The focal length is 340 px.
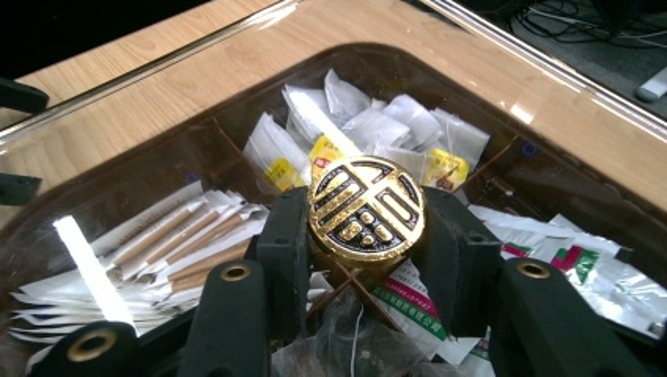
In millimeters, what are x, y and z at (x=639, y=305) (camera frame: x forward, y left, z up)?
(148, -133, -51)

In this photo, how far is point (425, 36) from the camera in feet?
1.126

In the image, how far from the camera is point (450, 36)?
34.3cm

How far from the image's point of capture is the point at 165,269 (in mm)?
169

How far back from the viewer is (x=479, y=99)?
0.202m

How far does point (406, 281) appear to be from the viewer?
0.157 meters

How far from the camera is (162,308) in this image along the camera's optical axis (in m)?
0.146

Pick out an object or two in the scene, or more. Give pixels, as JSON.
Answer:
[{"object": "round gold knob", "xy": [365, 206]}, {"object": "clear lid", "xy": [142, 77]}]

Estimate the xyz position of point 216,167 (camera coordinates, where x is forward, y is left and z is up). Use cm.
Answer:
(21.6, 7.4, 1.3)

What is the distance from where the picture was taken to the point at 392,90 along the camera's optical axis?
0.239 meters

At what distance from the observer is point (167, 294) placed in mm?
157

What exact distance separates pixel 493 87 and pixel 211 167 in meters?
0.245

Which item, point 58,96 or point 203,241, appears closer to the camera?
point 203,241

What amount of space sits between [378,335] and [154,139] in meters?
0.154

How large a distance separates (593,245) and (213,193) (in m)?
0.205

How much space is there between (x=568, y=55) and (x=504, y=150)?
59.52 inches

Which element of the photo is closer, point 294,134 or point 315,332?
point 315,332

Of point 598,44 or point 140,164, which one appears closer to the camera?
point 140,164
